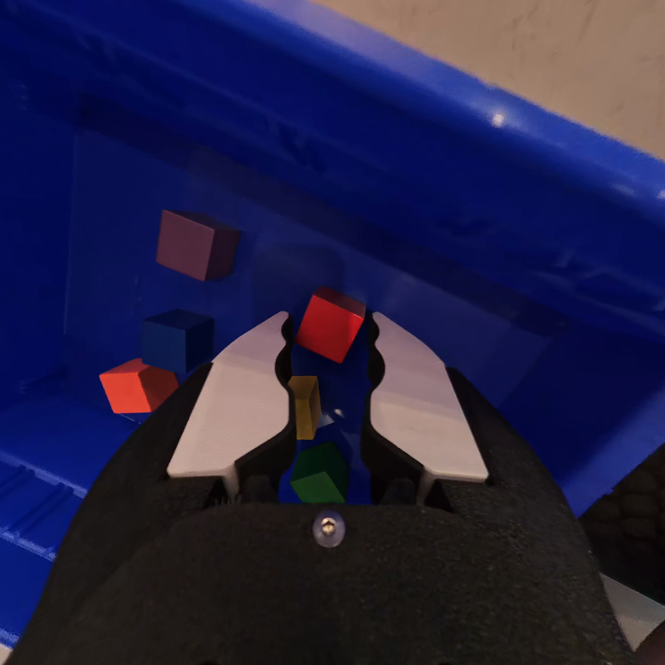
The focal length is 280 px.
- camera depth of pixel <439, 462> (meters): 0.065
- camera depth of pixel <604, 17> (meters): 0.101
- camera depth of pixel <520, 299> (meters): 0.135
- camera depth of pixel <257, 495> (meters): 0.057
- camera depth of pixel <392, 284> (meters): 0.142
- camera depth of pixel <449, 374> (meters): 0.091
